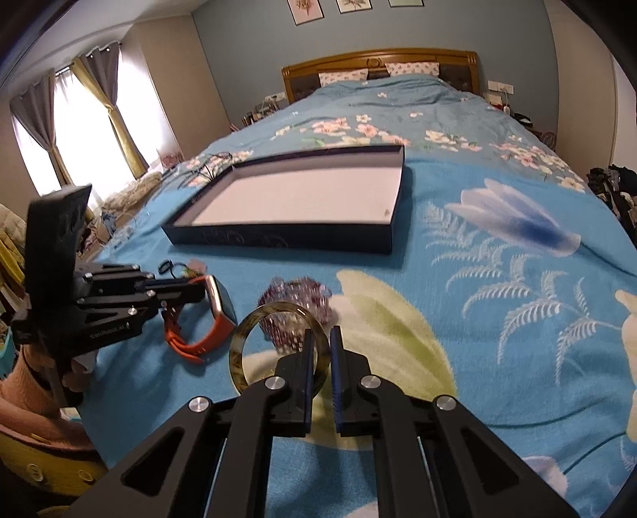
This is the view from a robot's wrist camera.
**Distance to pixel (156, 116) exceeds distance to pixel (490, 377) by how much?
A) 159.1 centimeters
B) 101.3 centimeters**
A

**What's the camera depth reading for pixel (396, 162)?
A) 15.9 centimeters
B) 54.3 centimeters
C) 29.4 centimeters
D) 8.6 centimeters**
C

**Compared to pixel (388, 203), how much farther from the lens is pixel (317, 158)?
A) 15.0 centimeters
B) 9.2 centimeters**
B

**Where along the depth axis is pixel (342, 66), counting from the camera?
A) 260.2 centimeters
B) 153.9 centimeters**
B

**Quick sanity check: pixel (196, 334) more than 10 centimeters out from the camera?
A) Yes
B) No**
A

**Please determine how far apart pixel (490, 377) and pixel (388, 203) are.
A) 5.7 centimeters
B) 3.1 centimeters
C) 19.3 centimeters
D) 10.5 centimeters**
C

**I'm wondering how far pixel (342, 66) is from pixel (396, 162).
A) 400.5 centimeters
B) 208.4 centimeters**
B

